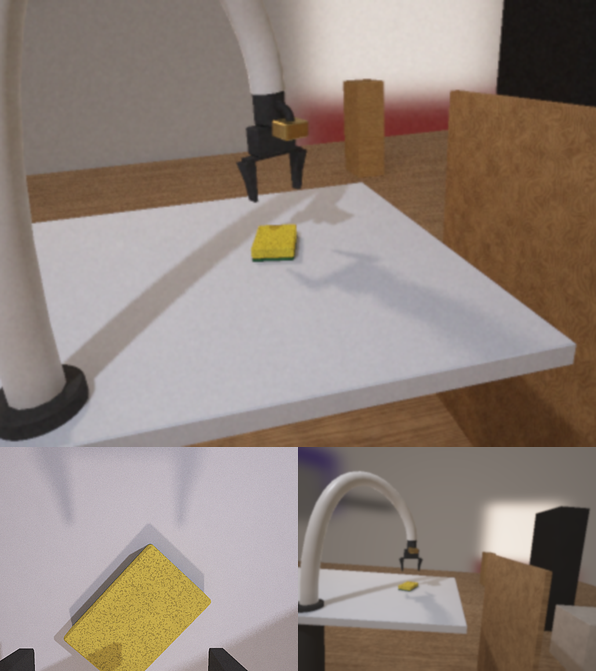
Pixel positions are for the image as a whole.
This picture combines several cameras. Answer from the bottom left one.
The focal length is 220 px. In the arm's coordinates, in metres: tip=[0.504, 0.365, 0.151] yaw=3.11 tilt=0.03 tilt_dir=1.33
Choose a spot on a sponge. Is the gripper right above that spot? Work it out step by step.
Sponge: at (138, 615)
Where the gripper would land: (131, 612)
Gap right in the picture: about 0.005 m
Gap up in the picture: about -0.003 m
Picture right, in the arm's axes = (cos(yaw), sin(yaw)) = (cos(3.11), sin(3.11)) = (-1.000, 0.032)
Picture up, in the arm's axes = (-sin(yaw), cos(yaw)) = (-0.032, -1.000)
Move = gap right * picture right + gap up * picture up = 0.005 * (-1.000, 0.032) + (-0.003) * (-0.032, -1.000) = (-0.005, 0.003) m
Target = tip + move = (0.504, 0.365) + (-0.005, 0.003) = (0.499, 0.368) m
Length of the move = sqrt((-0.005)^2 + 0.003^2) = 0.006 m
Lined up (within 0.02 m)? 0.006 < 0.02, so yes
